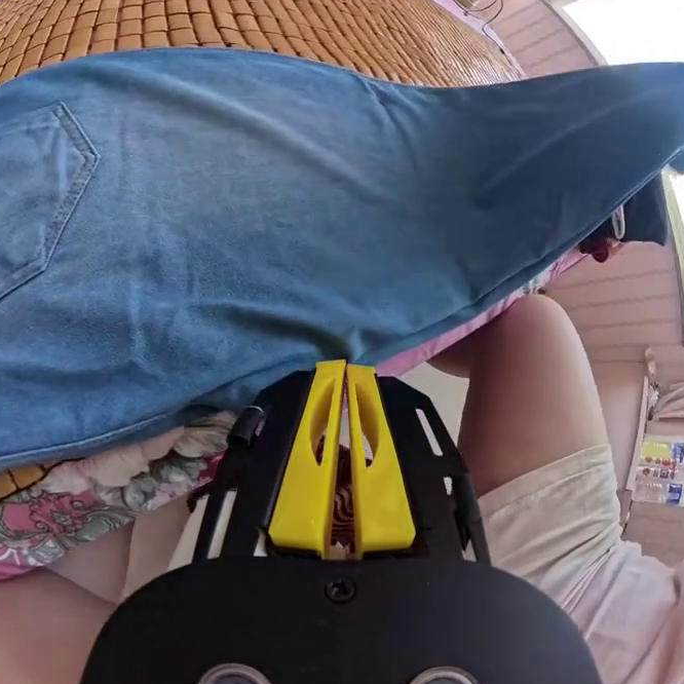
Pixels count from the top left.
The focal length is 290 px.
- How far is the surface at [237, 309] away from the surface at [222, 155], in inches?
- Roughly 3.9 in
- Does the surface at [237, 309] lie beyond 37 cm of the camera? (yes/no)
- No
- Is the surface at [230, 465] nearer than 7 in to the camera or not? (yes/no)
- Yes
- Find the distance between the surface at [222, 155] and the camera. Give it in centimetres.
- Roughly 15.1 cm
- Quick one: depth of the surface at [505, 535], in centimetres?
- Roughly 18.2 cm
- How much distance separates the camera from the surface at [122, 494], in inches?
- Roughly 4.9 in
